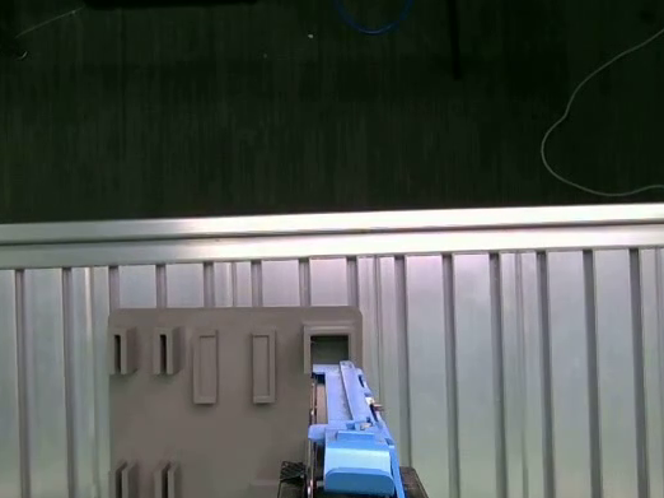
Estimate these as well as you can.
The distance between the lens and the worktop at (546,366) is 16.6 inches.
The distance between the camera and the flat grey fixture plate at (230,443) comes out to 15.7 inches.
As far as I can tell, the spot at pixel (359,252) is 16.6 inches from the camera.
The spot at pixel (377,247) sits 16.6 inches from the camera.
